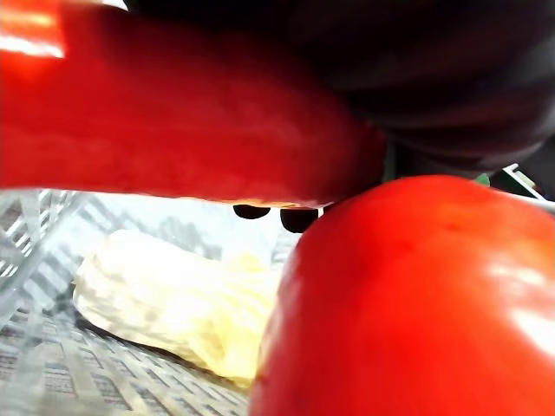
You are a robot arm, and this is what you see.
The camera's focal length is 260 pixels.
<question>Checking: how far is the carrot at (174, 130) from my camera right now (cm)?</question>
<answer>5.6cm</answer>
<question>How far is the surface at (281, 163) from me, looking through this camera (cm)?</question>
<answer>6.9cm</answer>
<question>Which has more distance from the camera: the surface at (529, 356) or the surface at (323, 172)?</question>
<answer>The surface at (323, 172)</answer>
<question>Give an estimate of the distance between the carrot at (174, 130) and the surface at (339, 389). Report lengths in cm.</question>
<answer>6.0cm</answer>
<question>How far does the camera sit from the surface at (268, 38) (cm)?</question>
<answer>6.2cm</answer>
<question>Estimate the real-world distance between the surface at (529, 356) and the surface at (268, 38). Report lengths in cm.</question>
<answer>7.9cm</answer>
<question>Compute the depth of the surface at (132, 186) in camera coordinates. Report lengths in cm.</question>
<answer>6.1cm</answer>
